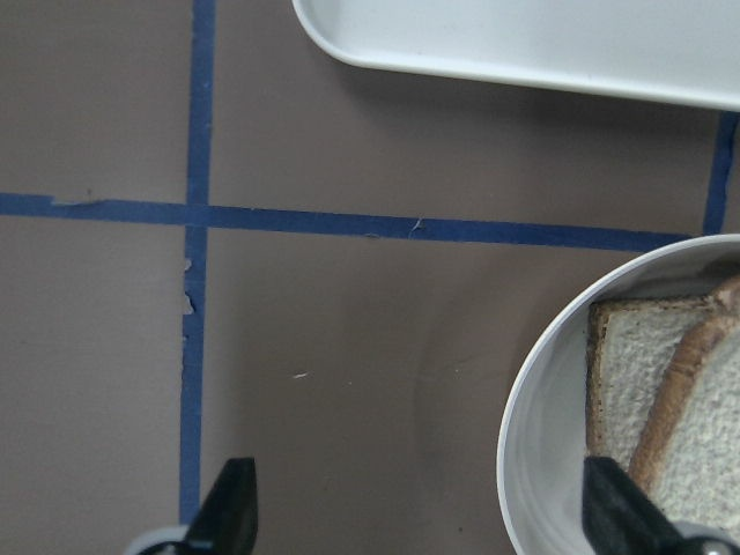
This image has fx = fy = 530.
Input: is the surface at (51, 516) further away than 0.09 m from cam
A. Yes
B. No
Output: A
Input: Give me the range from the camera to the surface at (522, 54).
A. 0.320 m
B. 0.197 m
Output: B
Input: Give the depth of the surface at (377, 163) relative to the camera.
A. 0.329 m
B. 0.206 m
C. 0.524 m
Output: B
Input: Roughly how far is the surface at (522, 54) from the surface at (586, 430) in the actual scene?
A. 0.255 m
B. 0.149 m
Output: B
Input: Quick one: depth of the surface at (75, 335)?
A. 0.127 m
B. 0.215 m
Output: B
